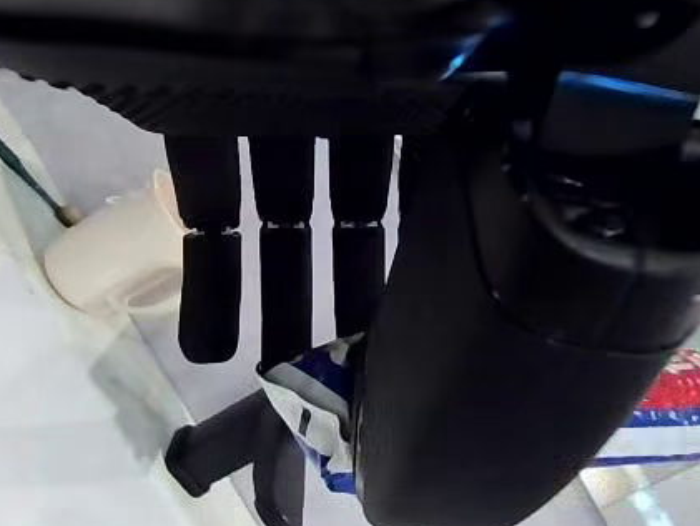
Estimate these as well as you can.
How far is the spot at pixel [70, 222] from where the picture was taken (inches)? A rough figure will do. 20 inches
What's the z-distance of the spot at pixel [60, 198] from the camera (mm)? 512 millimetres
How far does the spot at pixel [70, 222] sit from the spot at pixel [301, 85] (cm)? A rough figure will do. 53 centimetres
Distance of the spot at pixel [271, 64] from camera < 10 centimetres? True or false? true
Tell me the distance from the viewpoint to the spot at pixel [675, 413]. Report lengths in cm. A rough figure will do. 13 centimetres
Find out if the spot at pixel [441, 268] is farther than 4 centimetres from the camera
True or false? true
